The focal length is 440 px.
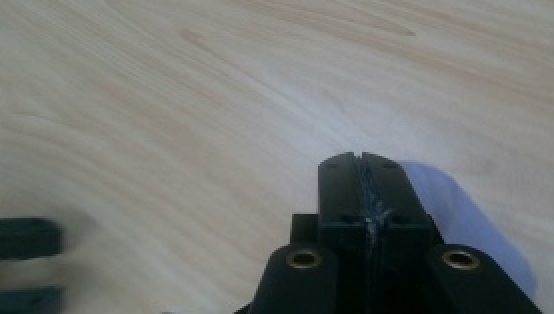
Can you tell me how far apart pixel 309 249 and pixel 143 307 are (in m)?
0.167

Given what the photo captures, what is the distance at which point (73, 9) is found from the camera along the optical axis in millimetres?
346

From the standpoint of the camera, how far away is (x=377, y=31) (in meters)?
0.257

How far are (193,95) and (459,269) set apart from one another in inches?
8.94

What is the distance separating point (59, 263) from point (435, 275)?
22.7 cm

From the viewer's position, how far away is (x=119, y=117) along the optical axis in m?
0.280

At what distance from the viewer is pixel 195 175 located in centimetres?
24.3

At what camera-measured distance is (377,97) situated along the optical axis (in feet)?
0.771

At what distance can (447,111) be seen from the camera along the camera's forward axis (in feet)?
0.720

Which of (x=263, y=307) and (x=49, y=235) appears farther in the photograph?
(x=49, y=235)

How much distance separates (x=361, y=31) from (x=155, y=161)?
143mm

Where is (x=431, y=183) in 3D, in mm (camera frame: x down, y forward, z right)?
(12, 203, 74)

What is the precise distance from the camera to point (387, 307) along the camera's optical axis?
0.078 m

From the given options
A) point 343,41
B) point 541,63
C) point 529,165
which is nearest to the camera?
point 529,165

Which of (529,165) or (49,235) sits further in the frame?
(49,235)

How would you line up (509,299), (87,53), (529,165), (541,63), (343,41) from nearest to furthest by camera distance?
(509,299), (529,165), (541,63), (343,41), (87,53)

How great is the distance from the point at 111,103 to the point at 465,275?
0.265m

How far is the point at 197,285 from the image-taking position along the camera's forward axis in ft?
0.697

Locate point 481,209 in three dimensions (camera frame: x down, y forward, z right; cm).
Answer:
(2.4, 19.1, 9.3)

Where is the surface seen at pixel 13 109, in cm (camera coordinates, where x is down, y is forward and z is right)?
(-3.2, 31.0, -17.8)

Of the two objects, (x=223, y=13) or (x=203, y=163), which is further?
(x=223, y=13)

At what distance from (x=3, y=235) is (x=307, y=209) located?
0.144 metres

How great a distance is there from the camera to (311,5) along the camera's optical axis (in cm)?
28.1
